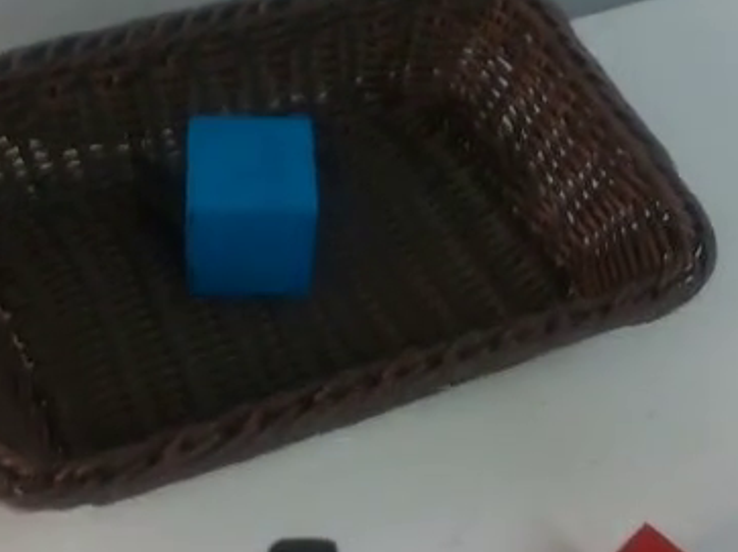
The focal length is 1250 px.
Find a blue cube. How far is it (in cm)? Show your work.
Position in the image: (251, 178)
Endpoints: (251, 117), (251, 296)
Size in the image = 296 − 117 = 179 px
Real size ≈ 7.0 cm
Distance = focal length × real size / size in the image = 1250 × 7.0 / 179 = 48.9 cm
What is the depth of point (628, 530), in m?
0.48
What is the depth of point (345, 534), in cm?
46.7
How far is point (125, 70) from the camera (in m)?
0.50
